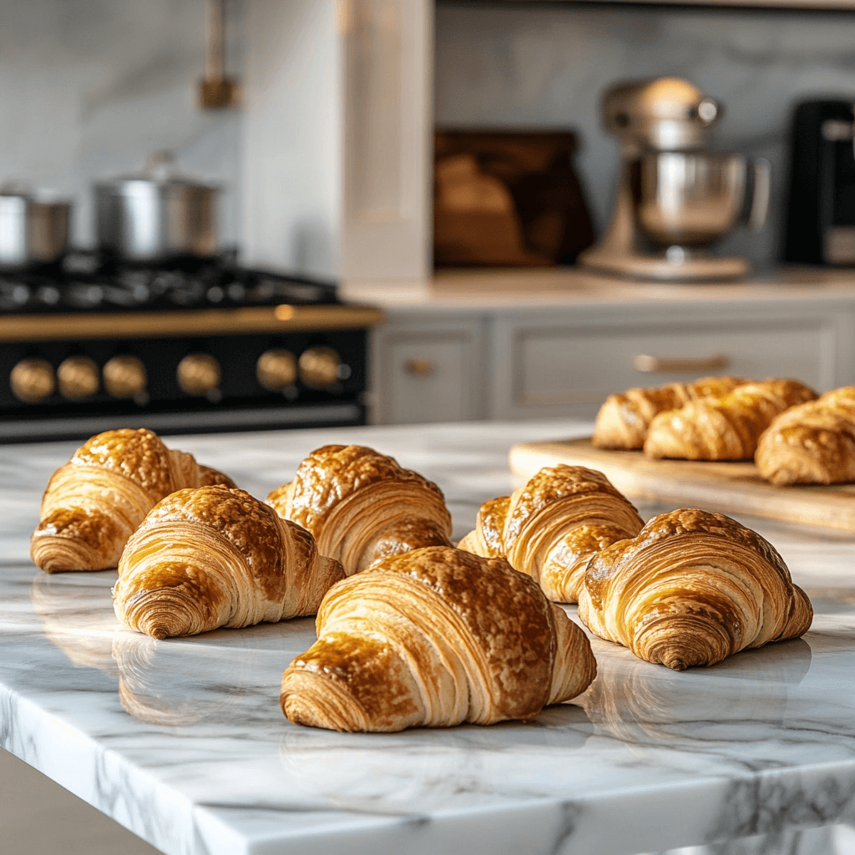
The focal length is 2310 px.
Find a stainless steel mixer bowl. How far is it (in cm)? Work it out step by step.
Pixel: (687, 196)
Endpoints: (633, 204), (746, 188)
Span in the image = sqrt((746 - 633)^2 + (204 - 188)^2) = 114 px
Actual span: about 21.1 cm
Distance = focal length * actual span / span in the image = 2310 * 21.1 / 114 = 427.6 cm
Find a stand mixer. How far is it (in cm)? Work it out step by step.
Pixel: (673, 186)
Endpoints: (661, 78), (685, 280)
Span in the image = sqrt((685 - 661)^2 + (280 - 78)^2) = 203 px
Actual span: about 37.8 cm
Distance = focal length * actual span / span in the image = 2310 * 37.8 / 203 = 430.1 cm
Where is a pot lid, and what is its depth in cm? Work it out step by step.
Pixel: (157, 174)
Endpoints: (98, 182), (215, 184)
Span in the image = sqrt((215 - 98)^2 + (184 - 182)^2) = 117 px
Actual span: about 20.3 cm
Distance = focal length * actual span / span in the image = 2310 * 20.3 / 117 = 400.8 cm
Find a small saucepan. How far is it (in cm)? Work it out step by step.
Pixel: (156, 215)
Endpoints: (96, 211), (216, 218)
Span in the image = sqrt((216 - 96)^2 + (218 - 211)^2) = 120 px
Actual span: about 20.9 cm
Distance = focal length * actual span / span in the image = 2310 * 20.9 / 120 = 402.3 cm
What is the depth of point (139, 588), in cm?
213.1
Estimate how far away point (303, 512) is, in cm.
224.3
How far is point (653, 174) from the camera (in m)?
4.283
